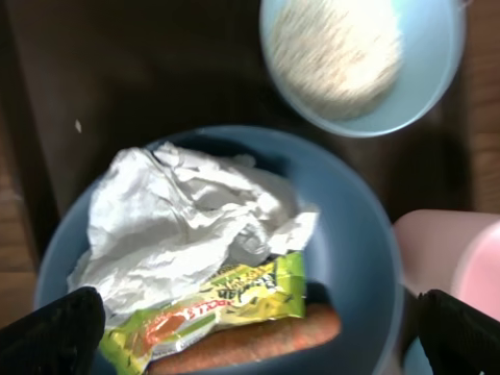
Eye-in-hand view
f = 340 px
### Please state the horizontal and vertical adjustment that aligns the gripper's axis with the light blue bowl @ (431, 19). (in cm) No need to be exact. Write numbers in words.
Right: ten centimetres, then up: seven centimetres

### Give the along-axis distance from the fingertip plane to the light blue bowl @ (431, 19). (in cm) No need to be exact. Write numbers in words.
Fifteen centimetres

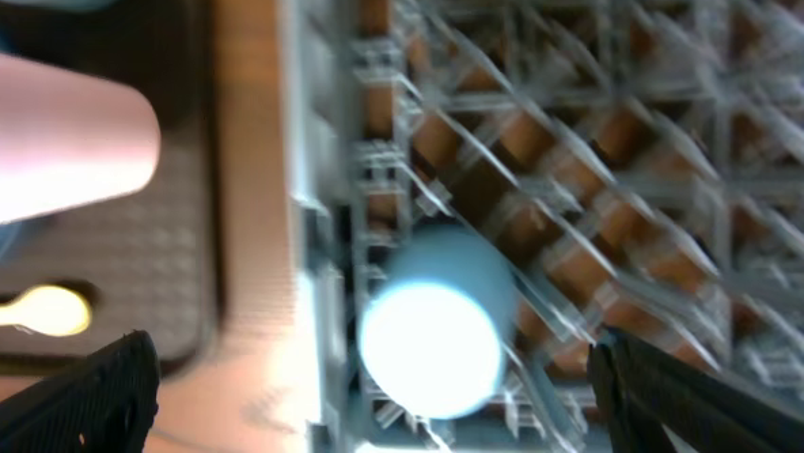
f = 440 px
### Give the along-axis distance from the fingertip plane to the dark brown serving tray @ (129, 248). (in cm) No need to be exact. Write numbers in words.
Nineteen centimetres

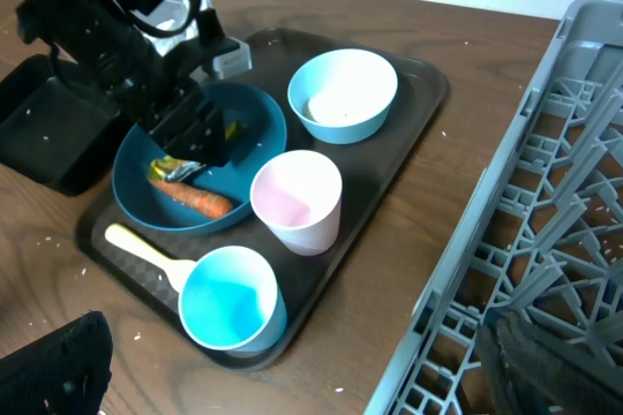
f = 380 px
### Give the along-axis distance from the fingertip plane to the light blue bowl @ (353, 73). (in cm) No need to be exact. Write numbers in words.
Forty centimetres

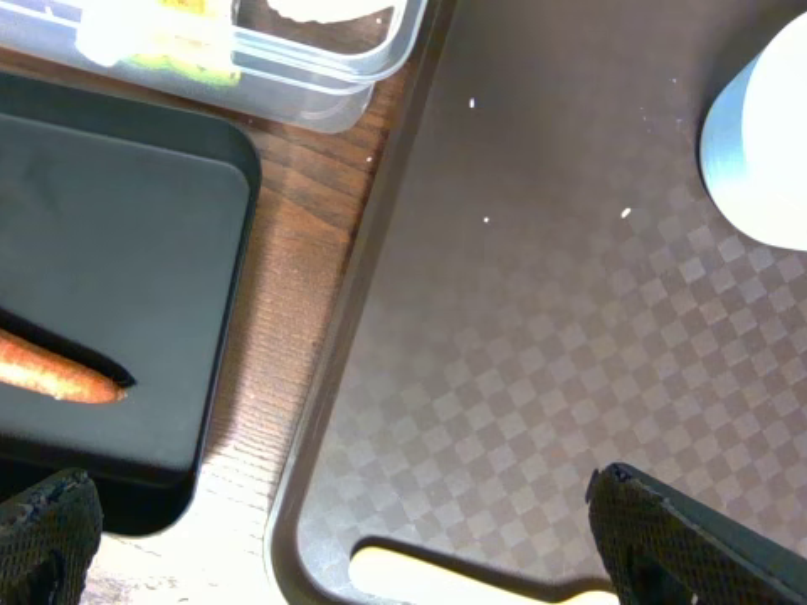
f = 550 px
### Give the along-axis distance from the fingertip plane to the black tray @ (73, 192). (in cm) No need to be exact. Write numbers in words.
Twenty centimetres

